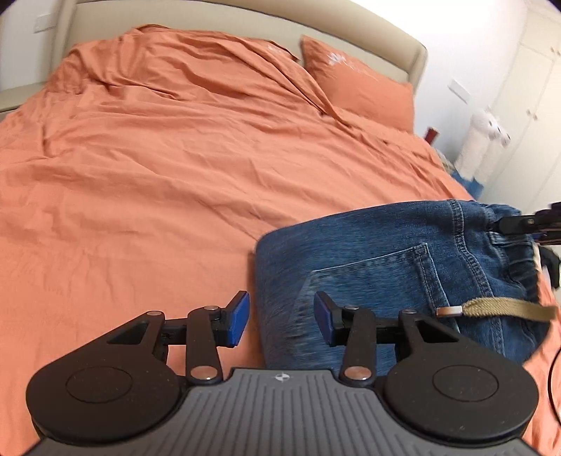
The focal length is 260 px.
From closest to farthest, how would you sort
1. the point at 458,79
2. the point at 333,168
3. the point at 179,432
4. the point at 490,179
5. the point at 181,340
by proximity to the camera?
the point at 179,432
the point at 181,340
the point at 333,168
the point at 458,79
the point at 490,179

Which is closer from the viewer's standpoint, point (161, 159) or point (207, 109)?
point (161, 159)

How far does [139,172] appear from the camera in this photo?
292 millimetres

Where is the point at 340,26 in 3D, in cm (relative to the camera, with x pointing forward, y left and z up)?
(94.5, -28.7, 99.9)

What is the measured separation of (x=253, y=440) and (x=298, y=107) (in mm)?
846

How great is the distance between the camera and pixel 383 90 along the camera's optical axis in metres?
1.008

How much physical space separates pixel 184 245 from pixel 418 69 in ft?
5.298

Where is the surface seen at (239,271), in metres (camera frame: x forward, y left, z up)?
(0.270, 0.045, -0.041)

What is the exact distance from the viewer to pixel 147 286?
8.69 inches

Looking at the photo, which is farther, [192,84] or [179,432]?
[192,84]

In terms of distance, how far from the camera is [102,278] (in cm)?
20.6

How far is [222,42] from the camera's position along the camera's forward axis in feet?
2.131

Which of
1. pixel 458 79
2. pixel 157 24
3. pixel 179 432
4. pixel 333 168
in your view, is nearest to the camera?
pixel 179 432

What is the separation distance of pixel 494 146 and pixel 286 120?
1786 mm

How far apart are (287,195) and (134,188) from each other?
227 mm

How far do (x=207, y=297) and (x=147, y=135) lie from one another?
1.099 ft

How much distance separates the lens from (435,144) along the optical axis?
1.700 meters

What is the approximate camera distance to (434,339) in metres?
0.075

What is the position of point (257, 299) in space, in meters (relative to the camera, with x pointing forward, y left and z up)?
(0.237, 0.022, -0.062)

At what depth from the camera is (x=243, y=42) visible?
691mm

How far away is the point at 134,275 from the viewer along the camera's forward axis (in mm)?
223

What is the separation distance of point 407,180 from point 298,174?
1.161 ft

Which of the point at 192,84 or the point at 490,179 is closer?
the point at 192,84
